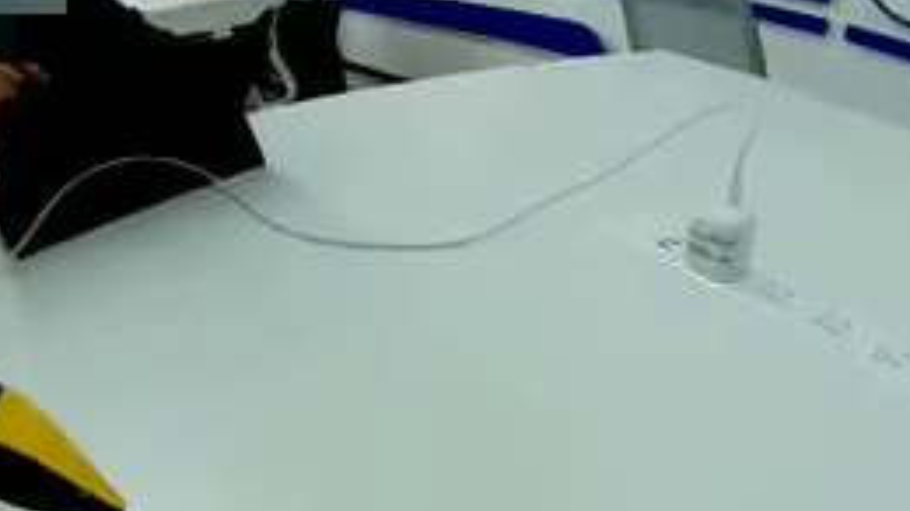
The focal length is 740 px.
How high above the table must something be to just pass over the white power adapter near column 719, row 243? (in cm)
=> 4.2
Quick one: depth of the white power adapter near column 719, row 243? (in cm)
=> 41.4
